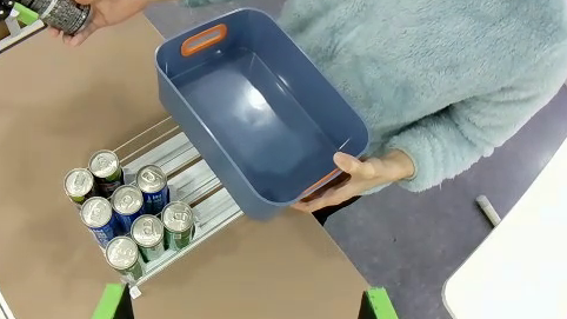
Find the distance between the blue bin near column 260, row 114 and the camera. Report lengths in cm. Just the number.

65.6

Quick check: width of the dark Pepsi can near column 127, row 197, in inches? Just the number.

1.9

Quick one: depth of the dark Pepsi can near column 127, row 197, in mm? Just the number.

661

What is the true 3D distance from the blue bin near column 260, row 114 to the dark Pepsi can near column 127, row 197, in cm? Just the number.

24.7

